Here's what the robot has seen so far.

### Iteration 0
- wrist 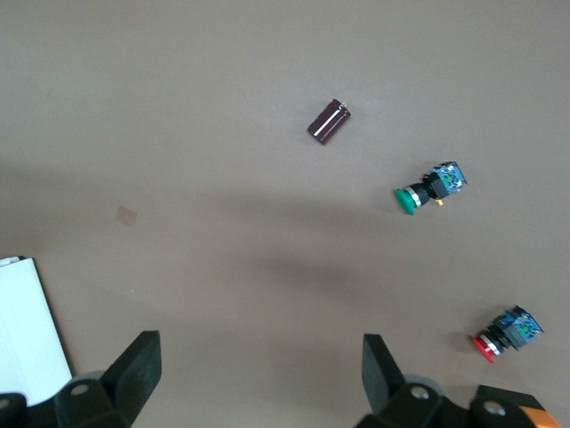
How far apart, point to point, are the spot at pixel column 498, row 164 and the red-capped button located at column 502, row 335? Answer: 22.4 centimetres.
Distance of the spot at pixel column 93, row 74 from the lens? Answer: 47.4 centimetres.

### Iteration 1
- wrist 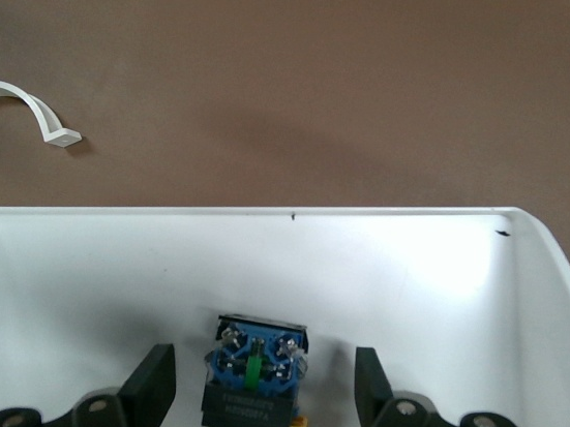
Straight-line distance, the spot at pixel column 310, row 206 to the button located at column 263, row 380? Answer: 25.2 centimetres.
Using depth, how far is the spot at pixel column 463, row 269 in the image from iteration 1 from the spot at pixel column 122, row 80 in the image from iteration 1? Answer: 39.4 centimetres.
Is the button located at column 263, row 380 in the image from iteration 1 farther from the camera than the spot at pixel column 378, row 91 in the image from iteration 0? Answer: No.
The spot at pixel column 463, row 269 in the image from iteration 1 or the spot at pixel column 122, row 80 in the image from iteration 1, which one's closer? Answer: The spot at pixel column 463, row 269 in the image from iteration 1.
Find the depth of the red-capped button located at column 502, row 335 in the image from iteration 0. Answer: 44.9 centimetres.
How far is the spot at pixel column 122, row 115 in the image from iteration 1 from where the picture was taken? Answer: 42.1 centimetres.
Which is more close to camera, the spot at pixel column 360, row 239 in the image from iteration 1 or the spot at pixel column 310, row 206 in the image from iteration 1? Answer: The spot at pixel column 360, row 239 in the image from iteration 1.
